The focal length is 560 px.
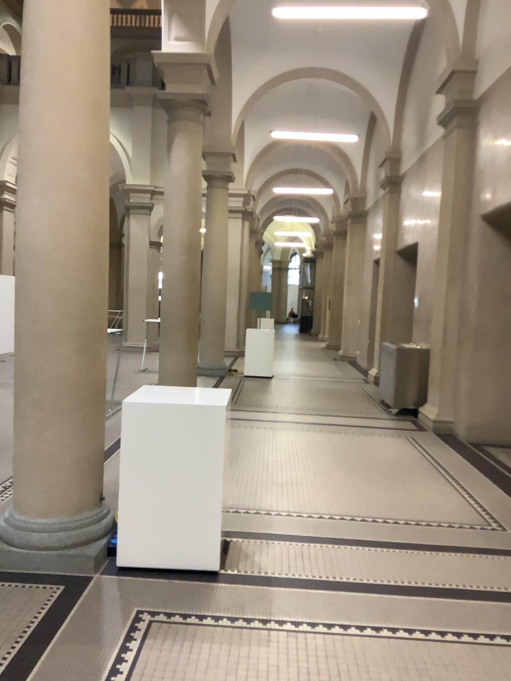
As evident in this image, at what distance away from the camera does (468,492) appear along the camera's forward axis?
15.8ft

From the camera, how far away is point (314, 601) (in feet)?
9.89

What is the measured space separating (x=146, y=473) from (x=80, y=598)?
28.1 inches

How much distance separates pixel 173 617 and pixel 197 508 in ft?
1.99

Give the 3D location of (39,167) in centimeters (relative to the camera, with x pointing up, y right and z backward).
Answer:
(94, -121, -319)

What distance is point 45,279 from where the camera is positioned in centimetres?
322

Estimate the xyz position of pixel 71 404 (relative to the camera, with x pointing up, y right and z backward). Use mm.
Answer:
(-418, -1071, -3309)

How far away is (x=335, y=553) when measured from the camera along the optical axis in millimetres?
3594

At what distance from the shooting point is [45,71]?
3.16m

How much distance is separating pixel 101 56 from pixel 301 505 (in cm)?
340

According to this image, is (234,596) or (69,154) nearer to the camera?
(234,596)

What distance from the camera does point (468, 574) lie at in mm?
3359

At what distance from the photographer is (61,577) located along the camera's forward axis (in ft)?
10.4

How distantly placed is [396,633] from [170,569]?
1.28m

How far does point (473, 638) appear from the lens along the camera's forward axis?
2762mm

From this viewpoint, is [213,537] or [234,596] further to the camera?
[213,537]

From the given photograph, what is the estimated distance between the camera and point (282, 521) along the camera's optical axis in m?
4.07

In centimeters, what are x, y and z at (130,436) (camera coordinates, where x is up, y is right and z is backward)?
(-60, -72, -326)

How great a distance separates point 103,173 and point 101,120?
303mm

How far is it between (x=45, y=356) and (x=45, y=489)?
789 millimetres
